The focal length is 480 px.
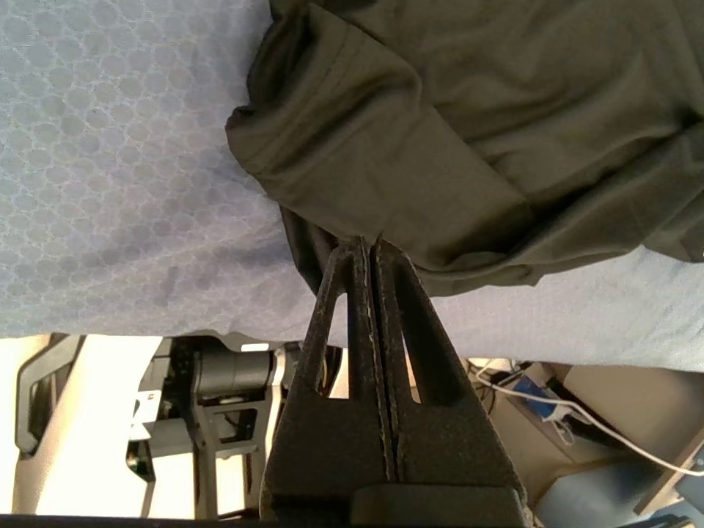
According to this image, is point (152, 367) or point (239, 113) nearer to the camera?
point (239, 113)

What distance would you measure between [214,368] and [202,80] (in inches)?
25.26

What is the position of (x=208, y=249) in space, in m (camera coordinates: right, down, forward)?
(-0.060, -0.006, 0.197)

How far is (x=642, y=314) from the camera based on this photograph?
445mm

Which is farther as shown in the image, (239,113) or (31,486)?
(31,486)

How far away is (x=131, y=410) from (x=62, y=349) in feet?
0.430

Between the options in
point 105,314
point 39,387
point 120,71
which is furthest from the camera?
point 39,387

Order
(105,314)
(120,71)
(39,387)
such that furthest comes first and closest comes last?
(39,387), (105,314), (120,71)

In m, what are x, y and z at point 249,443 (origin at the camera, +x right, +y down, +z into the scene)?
(-0.171, 0.298, 0.778)

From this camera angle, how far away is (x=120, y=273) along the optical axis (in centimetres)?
18.5

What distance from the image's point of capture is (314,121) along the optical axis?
0.542 ft

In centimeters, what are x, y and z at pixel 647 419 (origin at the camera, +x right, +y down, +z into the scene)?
(73.2, 38.6, 121.5)

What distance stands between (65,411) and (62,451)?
5.9 cm

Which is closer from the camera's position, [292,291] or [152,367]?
[292,291]

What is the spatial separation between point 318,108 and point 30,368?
1.982ft

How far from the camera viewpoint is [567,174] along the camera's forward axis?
0.832ft

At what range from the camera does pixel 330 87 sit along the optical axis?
0.159 metres

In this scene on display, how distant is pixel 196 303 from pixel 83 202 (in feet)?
0.229

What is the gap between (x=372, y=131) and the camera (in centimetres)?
17.8

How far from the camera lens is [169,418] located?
771 mm

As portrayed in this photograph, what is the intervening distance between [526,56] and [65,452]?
709mm

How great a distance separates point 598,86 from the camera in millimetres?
239

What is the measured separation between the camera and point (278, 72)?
6.39 inches
